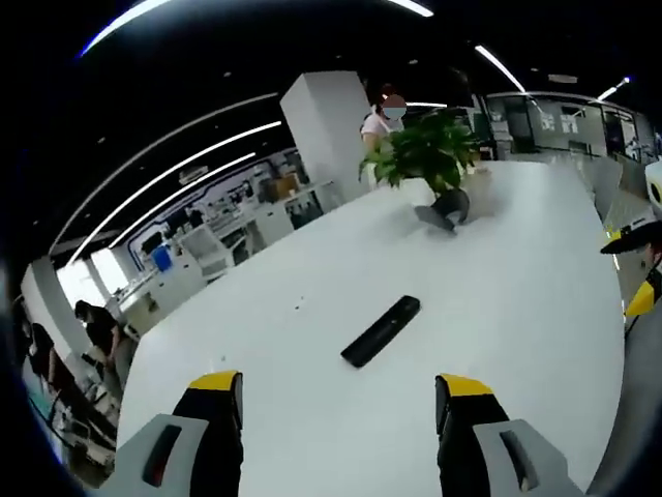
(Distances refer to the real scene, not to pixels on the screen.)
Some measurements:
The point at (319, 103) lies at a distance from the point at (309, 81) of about 38 cm.
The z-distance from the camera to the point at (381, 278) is 45 cm.
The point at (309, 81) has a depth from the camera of 210 cm.
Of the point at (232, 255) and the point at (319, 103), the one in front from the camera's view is the point at (232, 255).
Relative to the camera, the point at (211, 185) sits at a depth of 418 cm.
